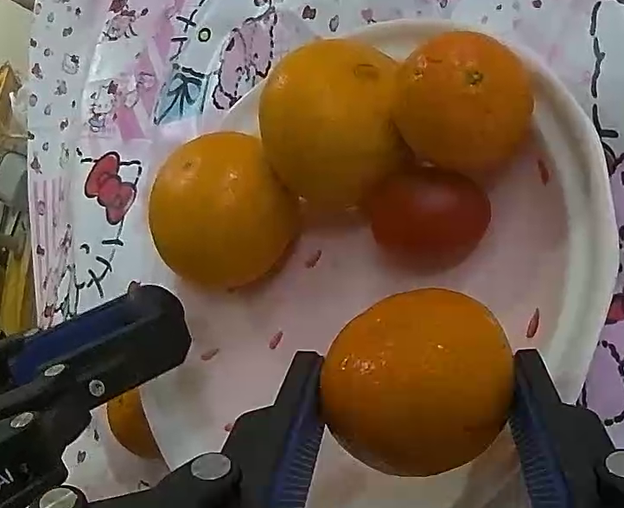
1. Please report the distance between the lens and the spot at (x=240, y=216). Measure in inches. Reply in plain English.
The spot at (x=240, y=216) sits about 7.6 inches away.
2. What is the depth separation between the spot at (x=298, y=325) and the spot at (x=86, y=147), the farther of the two, in inches? Reply in plain English.
Just about 4.3 inches.
3. What's the range from the camera to the spot at (x=288, y=322), in inches? Reply in plain English.
The camera is 8.5 inches from the spot at (x=288, y=322).
